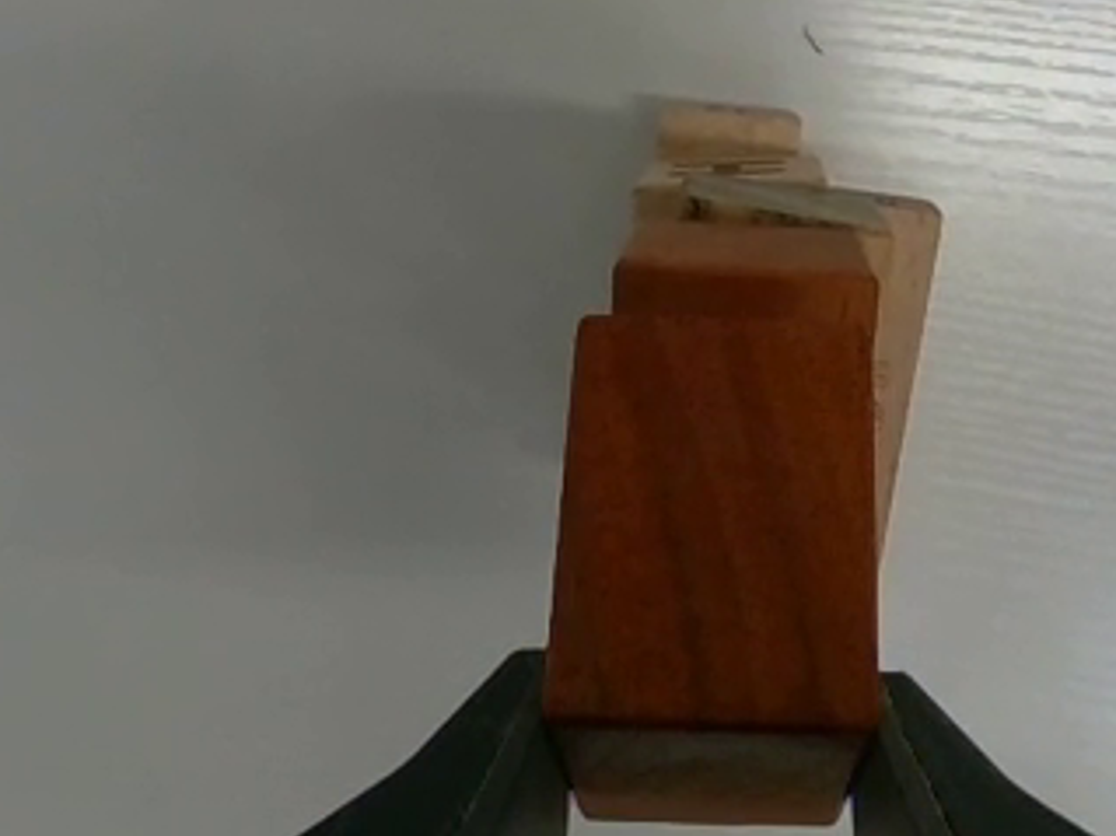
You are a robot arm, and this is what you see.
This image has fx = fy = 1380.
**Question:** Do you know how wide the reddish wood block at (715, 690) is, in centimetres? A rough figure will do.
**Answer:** About 3 centimetres.

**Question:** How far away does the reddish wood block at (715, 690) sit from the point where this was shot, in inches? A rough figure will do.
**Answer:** About 5 inches.

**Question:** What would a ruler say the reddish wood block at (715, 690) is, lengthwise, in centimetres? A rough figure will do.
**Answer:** About 5 centimetres.

